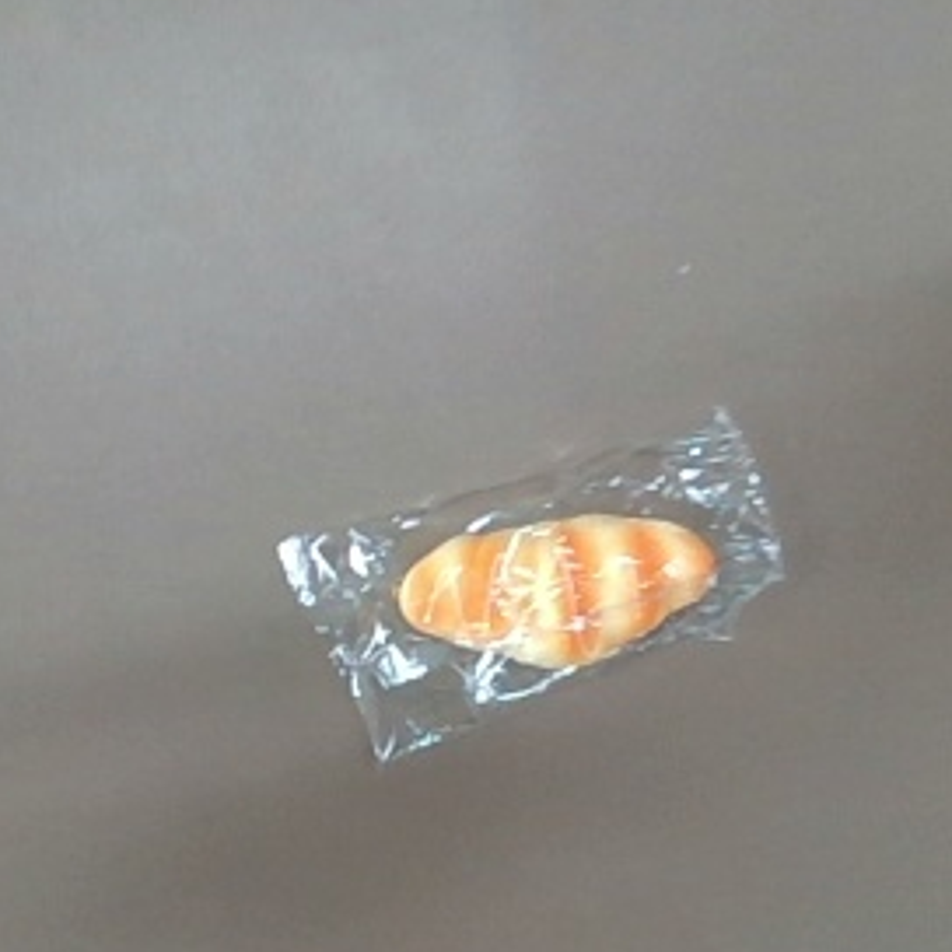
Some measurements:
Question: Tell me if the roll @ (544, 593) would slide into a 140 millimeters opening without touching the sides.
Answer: yes

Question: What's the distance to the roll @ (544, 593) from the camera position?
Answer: 581 millimeters

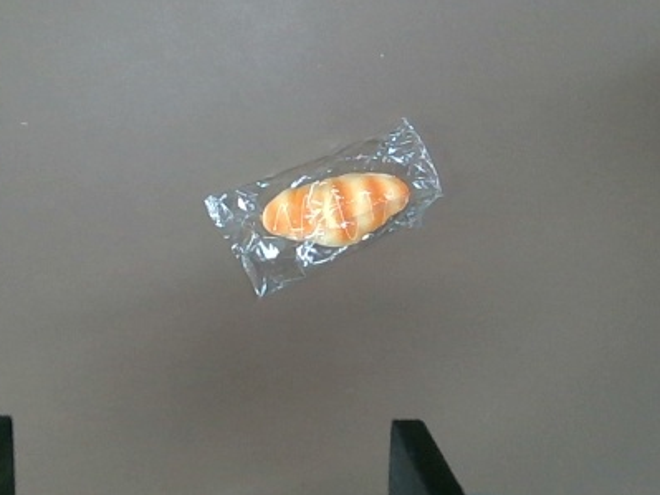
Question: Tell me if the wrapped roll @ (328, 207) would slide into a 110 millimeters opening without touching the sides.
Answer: yes

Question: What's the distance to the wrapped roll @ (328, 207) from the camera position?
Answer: 584 millimeters

